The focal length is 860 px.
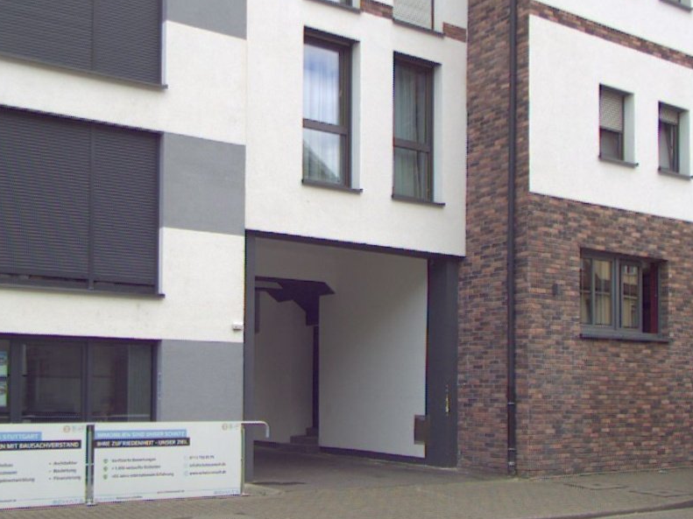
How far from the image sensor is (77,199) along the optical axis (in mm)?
11144

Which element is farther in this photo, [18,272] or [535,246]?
[535,246]

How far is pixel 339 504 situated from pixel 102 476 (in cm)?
299

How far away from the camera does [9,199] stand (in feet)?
34.6

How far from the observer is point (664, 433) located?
52.7 feet

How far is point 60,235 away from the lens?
10907 millimetres

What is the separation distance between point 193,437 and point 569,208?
759cm

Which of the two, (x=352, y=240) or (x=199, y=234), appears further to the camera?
(x=352, y=240)

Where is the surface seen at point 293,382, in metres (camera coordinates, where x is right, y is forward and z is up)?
(-1.16, 18.58, -2.56)

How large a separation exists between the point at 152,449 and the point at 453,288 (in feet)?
22.4

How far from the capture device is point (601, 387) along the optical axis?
49.2 feet

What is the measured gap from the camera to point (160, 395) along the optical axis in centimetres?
1140

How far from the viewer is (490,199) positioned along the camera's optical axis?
583 inches

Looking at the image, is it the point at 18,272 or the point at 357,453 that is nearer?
the point at 18,272

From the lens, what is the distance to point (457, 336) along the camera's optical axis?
49.3 feet

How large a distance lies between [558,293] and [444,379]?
2265 mm

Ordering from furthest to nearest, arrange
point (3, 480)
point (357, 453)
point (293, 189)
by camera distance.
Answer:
1. point (357, 453)
2. point (293, 189)
3. point (3, 480)

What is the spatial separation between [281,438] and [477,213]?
667cm

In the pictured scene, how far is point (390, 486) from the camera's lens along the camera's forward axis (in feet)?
40.4

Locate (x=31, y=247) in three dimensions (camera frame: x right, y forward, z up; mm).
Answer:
(-4007, 10650, 169)

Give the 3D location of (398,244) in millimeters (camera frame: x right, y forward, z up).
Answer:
(795, 14355, 216)

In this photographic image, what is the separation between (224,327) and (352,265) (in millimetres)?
5400

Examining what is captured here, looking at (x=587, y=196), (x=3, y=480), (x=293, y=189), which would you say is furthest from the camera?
(x=587, y=196)
